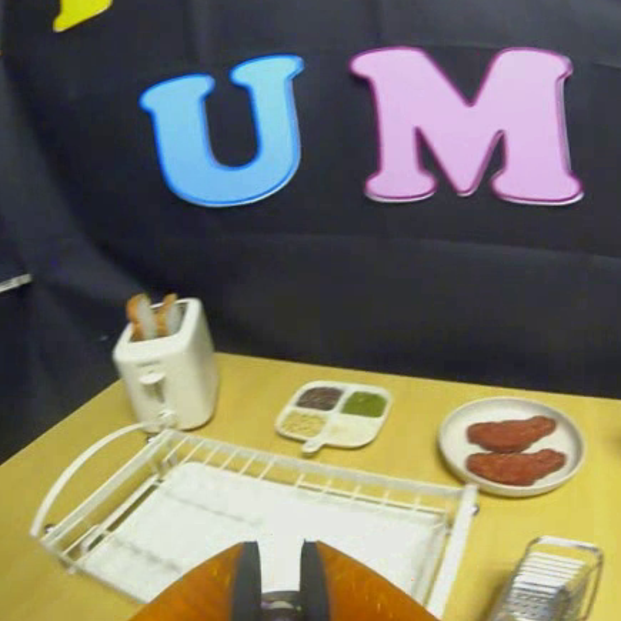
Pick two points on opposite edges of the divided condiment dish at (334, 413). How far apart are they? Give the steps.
Physical size ≈ 16.3 cm
Opposite edges: (277, 418), (384, 418)
Size in the image = 384 - 277 = 107 px
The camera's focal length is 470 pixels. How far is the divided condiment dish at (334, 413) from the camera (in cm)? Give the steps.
Depth = focal length * physical size / size in the image = 470 * 16.3 / 107 = 71.6 cm
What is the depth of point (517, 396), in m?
0.689
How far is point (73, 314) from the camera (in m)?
1.067
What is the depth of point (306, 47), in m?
0.619
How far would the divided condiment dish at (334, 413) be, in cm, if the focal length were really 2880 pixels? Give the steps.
Depth = focal length * physical size / size in the image = 2880 * 16.3 / 107 = 438.7 cm
